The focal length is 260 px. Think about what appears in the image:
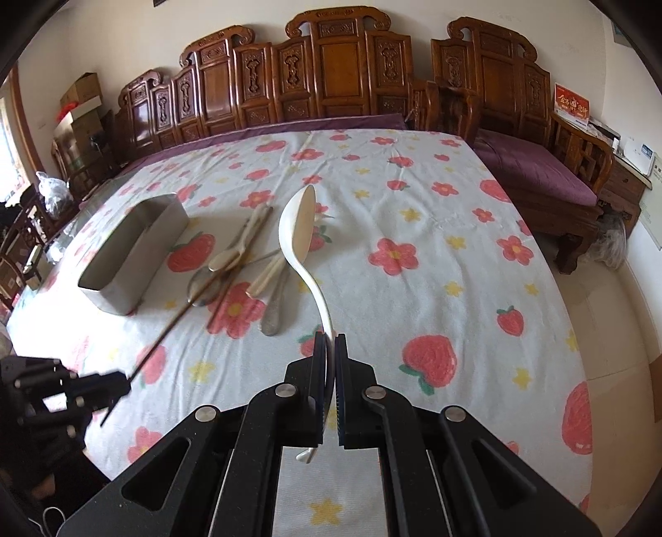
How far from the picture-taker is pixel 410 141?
0.52 m

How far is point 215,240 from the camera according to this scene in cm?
33.4

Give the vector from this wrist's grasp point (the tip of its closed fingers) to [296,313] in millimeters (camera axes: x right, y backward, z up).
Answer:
(-32, -113, 3)

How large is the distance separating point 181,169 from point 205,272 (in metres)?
0.49

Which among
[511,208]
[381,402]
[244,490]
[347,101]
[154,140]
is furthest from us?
[154,140]

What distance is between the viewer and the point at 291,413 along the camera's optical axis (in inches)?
2.89

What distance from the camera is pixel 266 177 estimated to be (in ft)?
1.46

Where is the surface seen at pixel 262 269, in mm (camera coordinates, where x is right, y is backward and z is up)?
(-76, -286, 11)

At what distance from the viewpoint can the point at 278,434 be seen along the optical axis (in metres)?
0.07

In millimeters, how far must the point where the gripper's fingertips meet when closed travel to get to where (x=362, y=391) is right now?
50

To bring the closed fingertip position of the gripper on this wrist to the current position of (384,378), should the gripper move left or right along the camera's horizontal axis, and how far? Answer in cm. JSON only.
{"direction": "right", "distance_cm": 4.4}

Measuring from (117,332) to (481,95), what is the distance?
5.047 feet

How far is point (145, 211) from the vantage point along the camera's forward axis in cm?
37.2

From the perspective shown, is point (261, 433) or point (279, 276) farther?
point (279, 276)

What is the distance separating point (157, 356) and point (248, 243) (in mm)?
179

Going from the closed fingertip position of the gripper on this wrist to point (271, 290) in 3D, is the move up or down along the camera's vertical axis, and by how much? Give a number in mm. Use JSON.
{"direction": "up", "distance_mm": 24}

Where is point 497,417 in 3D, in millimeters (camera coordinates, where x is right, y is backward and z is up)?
(138, -152, -114)

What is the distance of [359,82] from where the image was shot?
95.8 centimetres

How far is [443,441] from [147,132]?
2.08 metres

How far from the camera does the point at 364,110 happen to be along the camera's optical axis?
1.05m

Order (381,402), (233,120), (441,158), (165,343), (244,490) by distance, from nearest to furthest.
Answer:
(244,490)
(381,402)
(165,343)
(441,158)
(233,120)

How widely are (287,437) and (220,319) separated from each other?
0.20 meters

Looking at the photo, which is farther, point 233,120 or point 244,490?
point 233,120

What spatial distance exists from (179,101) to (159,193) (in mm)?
1208

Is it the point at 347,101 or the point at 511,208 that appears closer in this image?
the point at 511,208

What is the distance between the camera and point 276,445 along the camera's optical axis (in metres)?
0.06

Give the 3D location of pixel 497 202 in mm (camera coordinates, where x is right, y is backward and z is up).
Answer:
(273, -336, 124)
